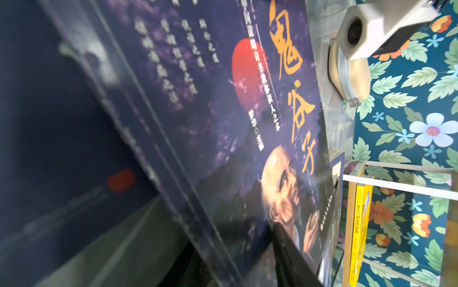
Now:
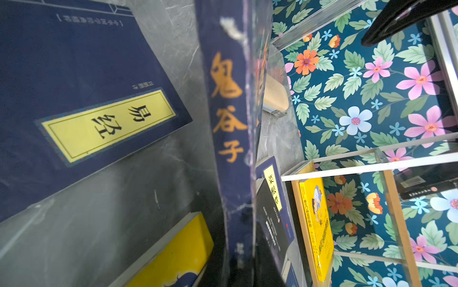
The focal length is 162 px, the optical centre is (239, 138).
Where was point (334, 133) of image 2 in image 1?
[398, 138]
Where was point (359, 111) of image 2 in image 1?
[442, 120]
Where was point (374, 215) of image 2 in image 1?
[416, 236]
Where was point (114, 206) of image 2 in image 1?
hidden
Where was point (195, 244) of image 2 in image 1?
hidden
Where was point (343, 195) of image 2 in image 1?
[384, 205]
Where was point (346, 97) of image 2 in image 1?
[430, 100]
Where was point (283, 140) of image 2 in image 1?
[344, 134]
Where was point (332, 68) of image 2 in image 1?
[424, 59]
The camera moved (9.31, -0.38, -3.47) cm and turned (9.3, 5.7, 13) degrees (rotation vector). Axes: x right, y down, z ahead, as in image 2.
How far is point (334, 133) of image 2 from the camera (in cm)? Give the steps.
Match in image 1: (398, 138)
Lens distortion: small
Without the rotation = (398, 138) rotated by (-9.3, -5.7, -13) degrees = (368, 132)
Parallax in x = 368 - 334 = 34 px
Pixels from centre = 368 - 239 = 129 px
Depth = (focal length * move right - pixels from centre * move ahead) / parallax = (162 * 9.31 - 129 * (-3.47)) / 34 = (1508.22 - (-447.63)) / 34 = 1955.85 / 34 = 57.5 cm
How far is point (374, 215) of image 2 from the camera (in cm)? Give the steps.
Match in image 1: (416, 236)
Lens distortion: small, but non-square pixels can throw off triangulation
Estimated depth ~ 51.2 cm
